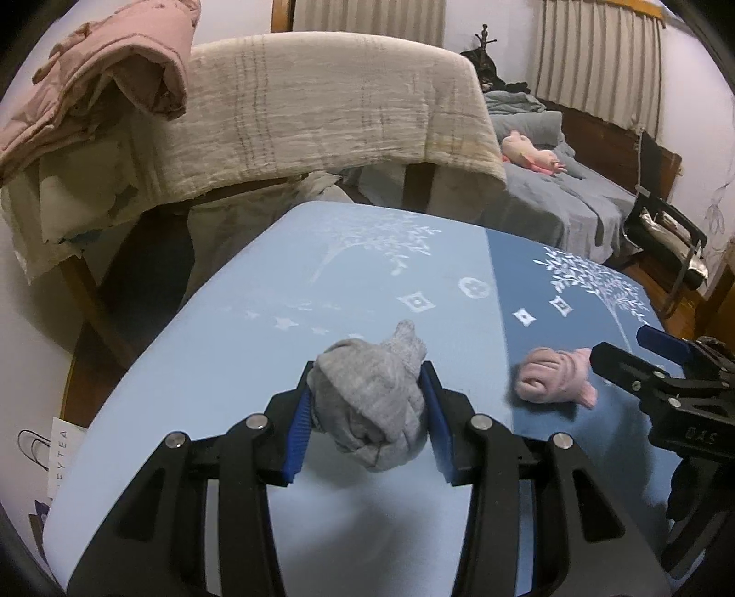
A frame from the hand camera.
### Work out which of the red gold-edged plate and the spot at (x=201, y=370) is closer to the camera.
Red gold-edged plate not visible

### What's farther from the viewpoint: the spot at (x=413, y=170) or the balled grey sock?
The spot at (x=413, y=170)

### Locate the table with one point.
(x=257, y=321)

